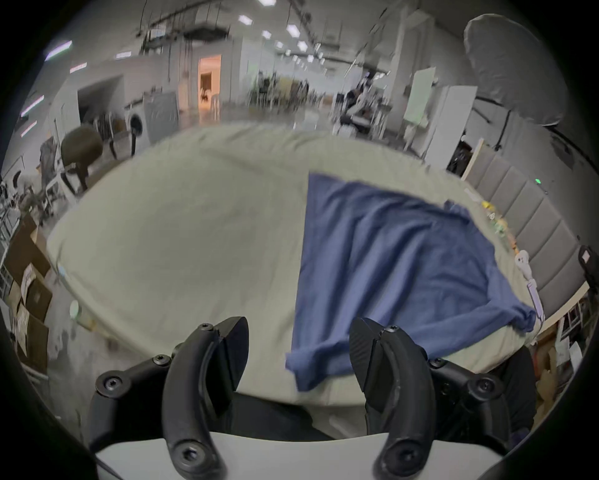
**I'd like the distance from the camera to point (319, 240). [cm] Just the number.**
29.3

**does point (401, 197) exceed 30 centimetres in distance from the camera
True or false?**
True.

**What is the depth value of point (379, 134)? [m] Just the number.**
3.362

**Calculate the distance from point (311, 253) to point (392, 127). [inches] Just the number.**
230.8

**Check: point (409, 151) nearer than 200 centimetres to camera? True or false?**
False.

